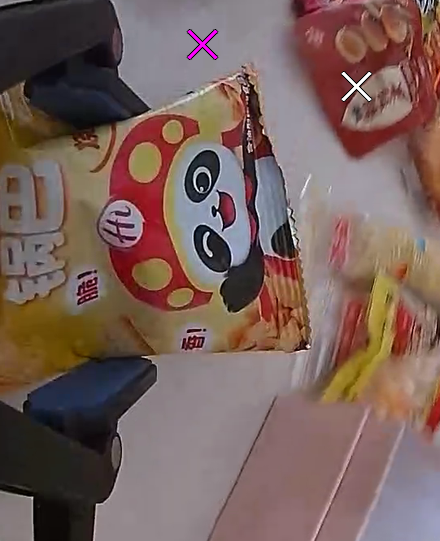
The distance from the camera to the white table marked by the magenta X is 9.2 inches.
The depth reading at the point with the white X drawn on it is 10.4 inches.
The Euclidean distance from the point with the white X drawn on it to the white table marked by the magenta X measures 3.0 inches.
